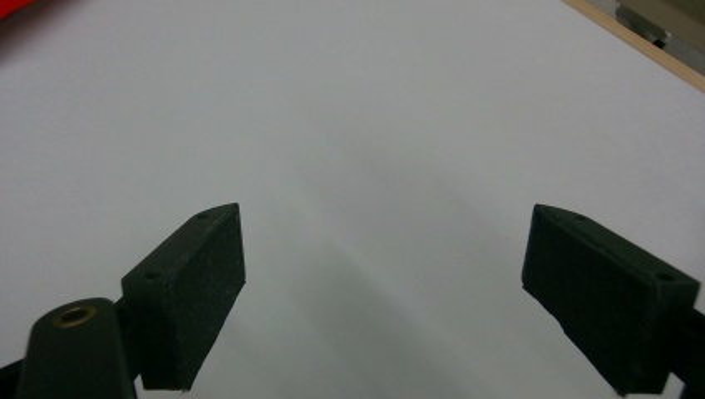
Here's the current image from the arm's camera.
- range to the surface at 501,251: 16.9 cm
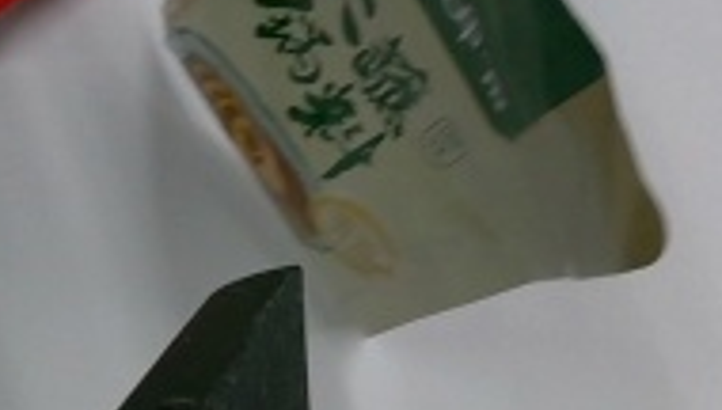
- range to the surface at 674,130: 34.7 cm
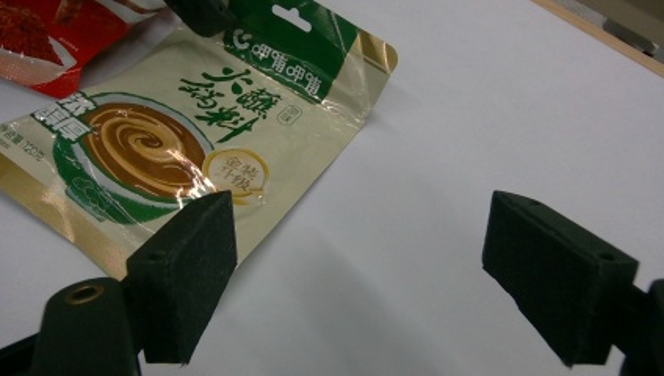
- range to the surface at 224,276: 8.7 cm
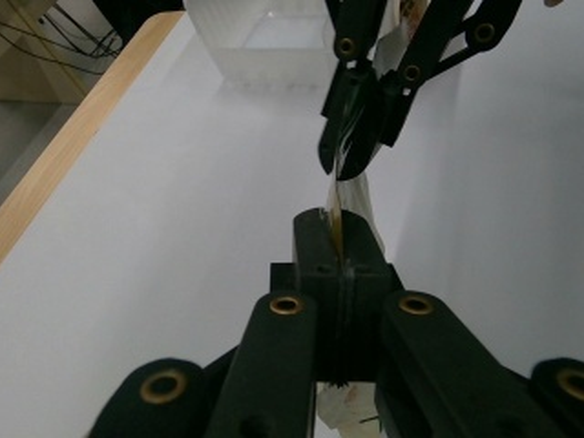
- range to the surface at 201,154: 38.0 cm
